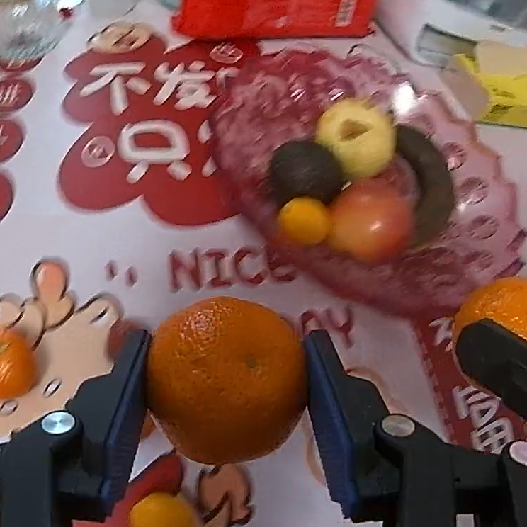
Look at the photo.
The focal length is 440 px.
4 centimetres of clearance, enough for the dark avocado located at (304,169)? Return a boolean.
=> False
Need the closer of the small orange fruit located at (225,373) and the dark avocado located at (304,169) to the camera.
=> The small orange fruit, it seems.
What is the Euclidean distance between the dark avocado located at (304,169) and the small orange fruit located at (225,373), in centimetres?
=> 22.6 centimetres or so.
